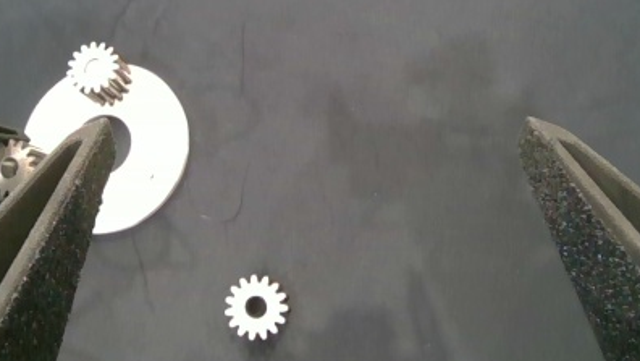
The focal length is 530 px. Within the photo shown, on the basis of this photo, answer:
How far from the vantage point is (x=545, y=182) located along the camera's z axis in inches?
4.66

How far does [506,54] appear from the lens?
405mm

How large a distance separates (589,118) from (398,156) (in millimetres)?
137

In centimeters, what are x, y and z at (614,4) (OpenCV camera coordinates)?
(21.9, -13.3, 41.0)

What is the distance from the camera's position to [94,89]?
382mm

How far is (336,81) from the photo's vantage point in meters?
0.407

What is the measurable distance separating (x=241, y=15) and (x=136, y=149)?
0.139 m

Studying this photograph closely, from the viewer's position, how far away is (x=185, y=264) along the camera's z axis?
1.257 ft

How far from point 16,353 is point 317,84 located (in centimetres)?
35.0

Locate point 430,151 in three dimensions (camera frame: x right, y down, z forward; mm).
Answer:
(79, -22, 392)

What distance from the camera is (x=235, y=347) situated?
36.9 centimetres

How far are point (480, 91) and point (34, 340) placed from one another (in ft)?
1.217

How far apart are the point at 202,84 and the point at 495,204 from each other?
237 mm

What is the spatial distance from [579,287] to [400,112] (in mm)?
303

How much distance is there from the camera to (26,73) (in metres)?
0.423

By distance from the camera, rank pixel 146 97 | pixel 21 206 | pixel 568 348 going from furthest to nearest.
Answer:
pixel 146 97 > pixel 568 348 > pixel 21 206

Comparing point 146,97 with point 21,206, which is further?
point 146,97

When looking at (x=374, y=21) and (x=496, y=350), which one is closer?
(x=496, y=350)

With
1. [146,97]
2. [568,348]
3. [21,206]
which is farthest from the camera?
[146,97]

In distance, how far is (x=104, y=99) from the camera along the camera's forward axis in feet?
1.311

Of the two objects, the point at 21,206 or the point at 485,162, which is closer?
the point at 21,206

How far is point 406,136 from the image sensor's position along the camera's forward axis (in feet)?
1.296

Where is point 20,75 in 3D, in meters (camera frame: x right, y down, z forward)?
(-0.258, -0.090, 0.423)
